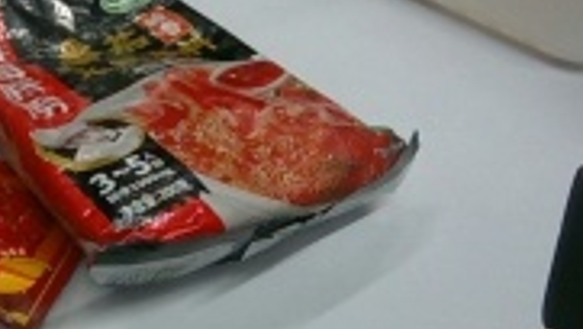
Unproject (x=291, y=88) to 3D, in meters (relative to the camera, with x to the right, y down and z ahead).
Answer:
(-0.001, -0.032, 0.304)

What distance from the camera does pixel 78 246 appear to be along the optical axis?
0.747 ft

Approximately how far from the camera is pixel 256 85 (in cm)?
29.8

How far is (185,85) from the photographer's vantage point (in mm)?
272

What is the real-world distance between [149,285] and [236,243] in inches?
1.33

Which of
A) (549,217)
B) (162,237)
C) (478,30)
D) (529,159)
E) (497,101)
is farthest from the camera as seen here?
(478,30)

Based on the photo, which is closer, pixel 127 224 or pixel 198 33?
pixel 127 224

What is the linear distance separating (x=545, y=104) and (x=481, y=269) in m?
0.165

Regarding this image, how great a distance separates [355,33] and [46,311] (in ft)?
0.962

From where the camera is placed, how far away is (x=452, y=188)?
1.063 ft

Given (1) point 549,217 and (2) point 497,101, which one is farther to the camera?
(2) point 497,101

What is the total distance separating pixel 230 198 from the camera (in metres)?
0.217

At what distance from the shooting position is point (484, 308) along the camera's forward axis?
0.870 feet

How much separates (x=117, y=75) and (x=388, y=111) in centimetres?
14.5

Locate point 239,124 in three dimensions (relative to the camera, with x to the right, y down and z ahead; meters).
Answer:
(-0.019, -0.014, 0.249)

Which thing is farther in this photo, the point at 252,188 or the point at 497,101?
the point at 497,101

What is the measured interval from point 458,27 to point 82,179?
34.0cm

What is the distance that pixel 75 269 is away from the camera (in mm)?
227

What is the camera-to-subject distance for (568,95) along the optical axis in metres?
0.433

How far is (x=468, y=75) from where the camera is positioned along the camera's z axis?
0.426 m

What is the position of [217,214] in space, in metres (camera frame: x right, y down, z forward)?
(-0.023, 0.015, 0.210)

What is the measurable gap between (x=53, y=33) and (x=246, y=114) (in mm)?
129

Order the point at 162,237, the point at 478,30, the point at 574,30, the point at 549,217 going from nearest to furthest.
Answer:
the point at 162,237 < the point at 549,217 < the point at 574,30 < the point at 478,30
